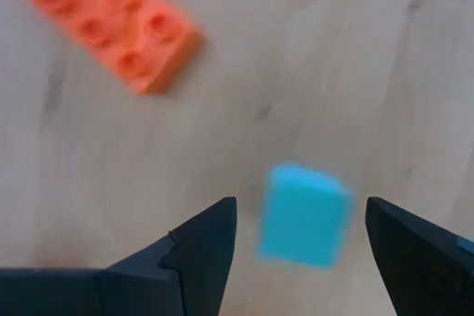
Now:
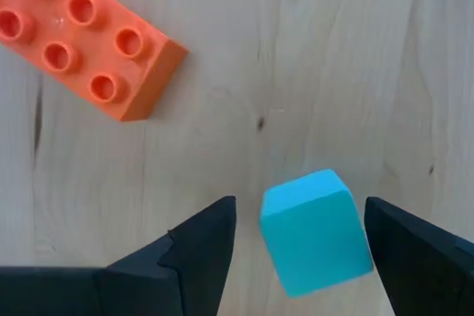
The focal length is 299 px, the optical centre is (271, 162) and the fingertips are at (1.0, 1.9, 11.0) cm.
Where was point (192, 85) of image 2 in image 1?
[205, 70]
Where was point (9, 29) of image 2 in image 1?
out of view
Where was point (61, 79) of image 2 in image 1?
[91, 50]
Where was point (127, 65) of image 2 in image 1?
[153, 46]
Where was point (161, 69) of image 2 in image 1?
[181, 53]
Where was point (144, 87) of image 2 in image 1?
[164, 67]
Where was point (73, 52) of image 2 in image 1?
[107, 28]
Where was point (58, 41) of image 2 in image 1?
[96, 17]
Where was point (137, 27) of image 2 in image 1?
[168, 14]
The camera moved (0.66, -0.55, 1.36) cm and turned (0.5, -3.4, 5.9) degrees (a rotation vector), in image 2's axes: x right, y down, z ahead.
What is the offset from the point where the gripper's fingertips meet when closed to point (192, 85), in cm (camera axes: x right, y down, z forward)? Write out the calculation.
Match in image 1: (205, 70)
Lens distortion: small
Corrected for the turn = (205, 70) rotated by (-0.5, 3.4, -5.9) degrees = (215, 80)
Disparity in x = 215 - 192 = 23 px
Pixels from centre = 215 - 271 = -56 px
Depth = (focal length * move right - pixels from centre * move ahead) / disparity = (299 * 0.66 - (-56) * 1.36) / 23 = (197.34 - (-76.16)) / 23 = 273.5 / 23 = 11.9 cm
Right of the camera = (x - centre x) * depth / focal length = (192 - 271) * 11.9 / 299 = -3.1 cm
Down from the camera = (y - centre y) * depth / focal length = (85 - 162) * 11.9 / 299 = -3.1 cm
From the fingertips = (right, down, depth) - fingertips = (-3.1, -3.1, 11.9) - (1.0, 1.9, 11.0) = (-4.1, -5.0, 0.9) cm
Would closing now pinch that exact spot? no
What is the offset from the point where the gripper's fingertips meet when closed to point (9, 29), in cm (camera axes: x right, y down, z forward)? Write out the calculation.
Match in image 1: out of view, so can't triangulate
Estimated depth ~ 9.5 cm
Right of the camera ~ -8.5 cm
Down from the camera ~ -4.3 cm
From the fingertips = (right, down, depth) - fingertips = (-8.5, -4.3, 9.5) - (1.0, 1.9, 11.0) = (-9.5, -6.2, -1.5) cm
Would closing now pinch that exact spot? no
